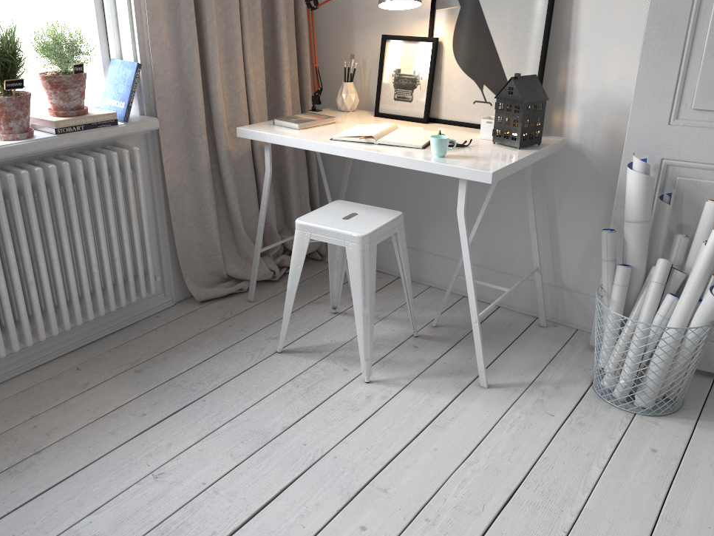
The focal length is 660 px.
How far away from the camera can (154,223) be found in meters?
2.72

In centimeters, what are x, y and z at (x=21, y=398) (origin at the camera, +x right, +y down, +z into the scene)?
(-113, 44, 221)

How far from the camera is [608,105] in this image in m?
2.38

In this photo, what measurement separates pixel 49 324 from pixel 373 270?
45.5 inches

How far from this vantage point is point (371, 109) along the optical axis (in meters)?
2.98

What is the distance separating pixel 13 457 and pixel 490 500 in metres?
1.39

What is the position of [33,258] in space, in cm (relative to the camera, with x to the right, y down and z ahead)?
(-110, -3, 222)

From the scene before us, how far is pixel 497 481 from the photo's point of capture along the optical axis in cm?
187

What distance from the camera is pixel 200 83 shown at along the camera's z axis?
2.55 m

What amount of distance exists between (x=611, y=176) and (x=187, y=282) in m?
1.77

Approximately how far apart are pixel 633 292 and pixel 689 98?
0.65 meters

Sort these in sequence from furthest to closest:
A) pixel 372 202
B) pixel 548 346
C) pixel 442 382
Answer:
1. pixel 372 202
2. pixel 548 346
3. pixel 442 382

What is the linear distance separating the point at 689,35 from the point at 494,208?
985mm

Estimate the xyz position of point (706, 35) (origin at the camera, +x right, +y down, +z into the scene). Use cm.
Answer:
(108, -72, 203)

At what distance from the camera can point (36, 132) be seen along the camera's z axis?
223 cm

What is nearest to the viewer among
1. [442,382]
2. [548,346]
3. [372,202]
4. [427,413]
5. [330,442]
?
[330,442]

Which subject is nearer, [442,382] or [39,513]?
[39,513]

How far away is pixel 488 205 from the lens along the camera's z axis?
2.79 meters

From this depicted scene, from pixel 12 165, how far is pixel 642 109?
210cm

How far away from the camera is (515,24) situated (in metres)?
2.42

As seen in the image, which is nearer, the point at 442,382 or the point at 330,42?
the point at 442,382

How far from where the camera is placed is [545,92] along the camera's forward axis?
8.19ft
